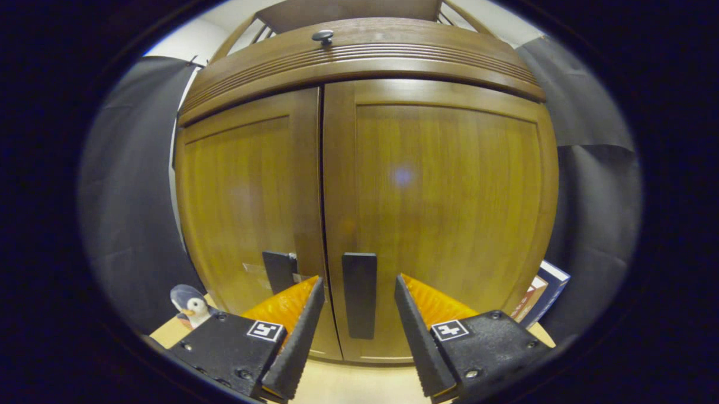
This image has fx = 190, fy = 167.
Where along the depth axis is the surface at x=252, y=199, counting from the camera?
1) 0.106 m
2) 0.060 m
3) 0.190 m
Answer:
3) 0.190 m
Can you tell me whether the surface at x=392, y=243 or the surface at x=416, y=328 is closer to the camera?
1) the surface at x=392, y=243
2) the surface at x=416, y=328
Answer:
2) the surface at x=416, y=328
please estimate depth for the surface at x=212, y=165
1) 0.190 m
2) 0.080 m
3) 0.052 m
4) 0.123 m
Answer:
1) 0.190 m
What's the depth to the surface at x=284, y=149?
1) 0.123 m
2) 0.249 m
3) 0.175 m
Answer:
3) 0.175 m
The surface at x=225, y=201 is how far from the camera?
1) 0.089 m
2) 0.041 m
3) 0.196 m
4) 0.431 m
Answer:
3) 0.196 m
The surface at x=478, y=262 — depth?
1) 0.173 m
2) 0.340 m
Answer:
1) 0.173 m
